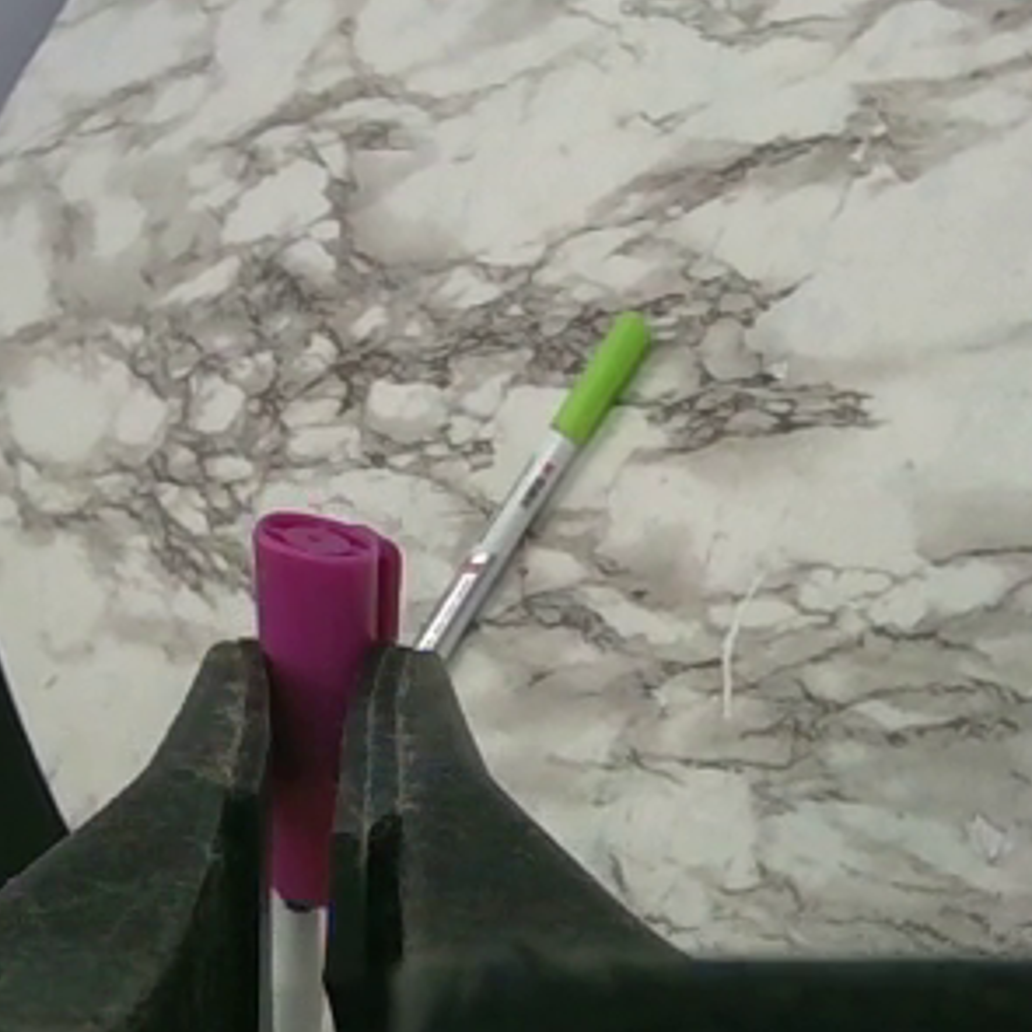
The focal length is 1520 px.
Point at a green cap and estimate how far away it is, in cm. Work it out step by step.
Location: (624, 348)
Endpoints: (567, 435), (641, 320)
Apparent size = √((641 − 567)² + (435 − 320)²) = 137 px
Physical size ≈ 4.1 cm
Distance from the camera = focal length × physical size / apparent size = 1520 × 4.1 / 137 = 45.5 cm
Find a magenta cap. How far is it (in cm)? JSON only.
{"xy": [323, 564], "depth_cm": 13.6}
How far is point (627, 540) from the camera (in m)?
0.43
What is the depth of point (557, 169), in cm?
52.3
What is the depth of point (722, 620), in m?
0.40
